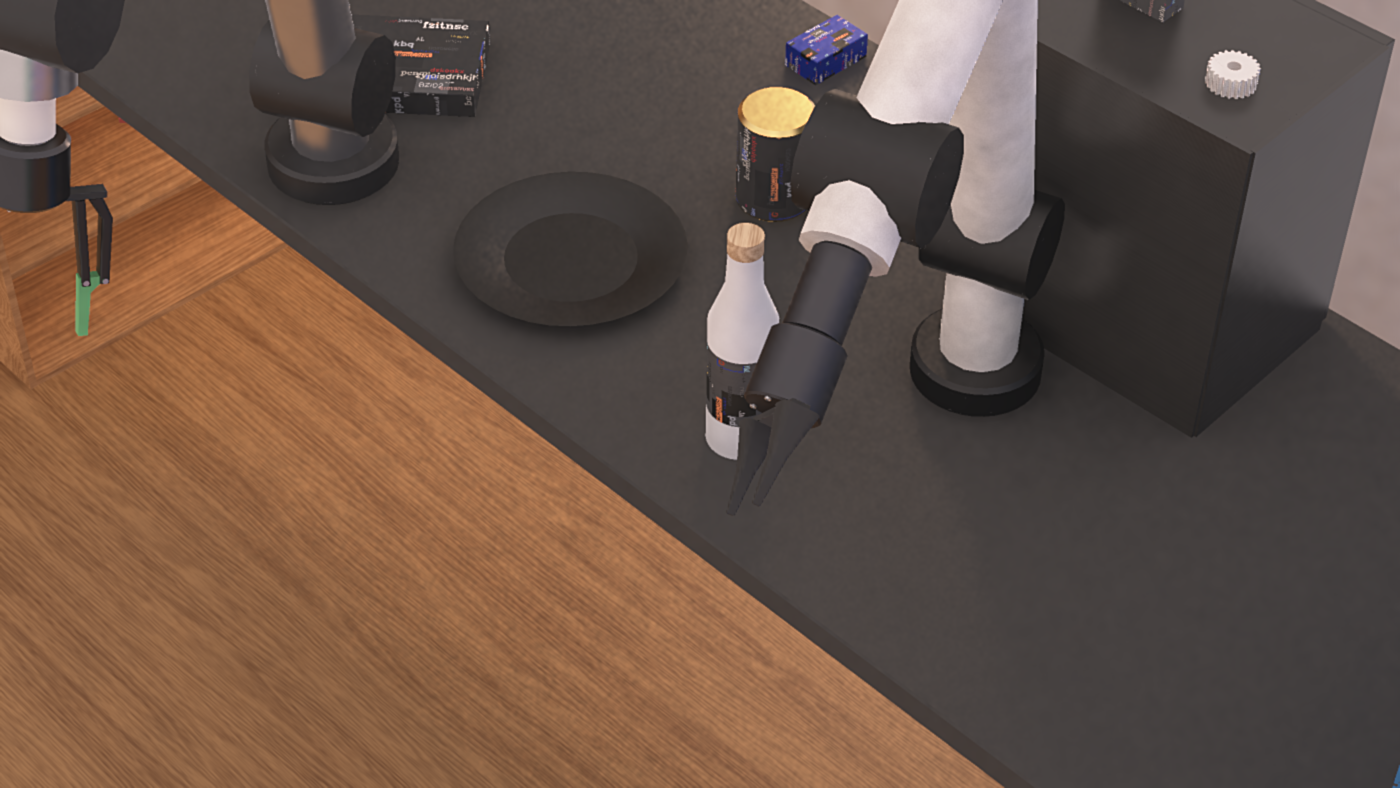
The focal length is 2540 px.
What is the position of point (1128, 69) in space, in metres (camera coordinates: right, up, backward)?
(0.350, 0.265, -2.075)

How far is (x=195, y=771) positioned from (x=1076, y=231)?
4.199 feet

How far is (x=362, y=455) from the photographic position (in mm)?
3258

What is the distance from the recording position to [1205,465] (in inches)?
86.54

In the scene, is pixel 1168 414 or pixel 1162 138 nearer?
pixel 1162 138

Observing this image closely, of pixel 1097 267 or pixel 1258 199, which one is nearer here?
pixel 1258 199

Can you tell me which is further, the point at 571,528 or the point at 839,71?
the point at 571,528

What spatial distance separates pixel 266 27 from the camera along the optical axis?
2.37 m

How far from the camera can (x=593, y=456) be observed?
2.20 metres

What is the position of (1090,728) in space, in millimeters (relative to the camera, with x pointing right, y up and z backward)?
(306, -262, -1992)

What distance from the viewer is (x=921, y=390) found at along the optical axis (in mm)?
2250

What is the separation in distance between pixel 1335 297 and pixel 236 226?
1.54m

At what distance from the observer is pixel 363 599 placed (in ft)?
10.12

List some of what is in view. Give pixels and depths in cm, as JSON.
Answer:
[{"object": "bottle", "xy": [736, 338], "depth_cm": 209.9}, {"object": "can", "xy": [769, 151], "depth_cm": 235.9}]

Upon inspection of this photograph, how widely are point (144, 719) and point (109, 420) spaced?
504 mm

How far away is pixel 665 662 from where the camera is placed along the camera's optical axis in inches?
118.85

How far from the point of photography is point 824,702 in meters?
2.98

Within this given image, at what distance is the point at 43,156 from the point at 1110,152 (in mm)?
859
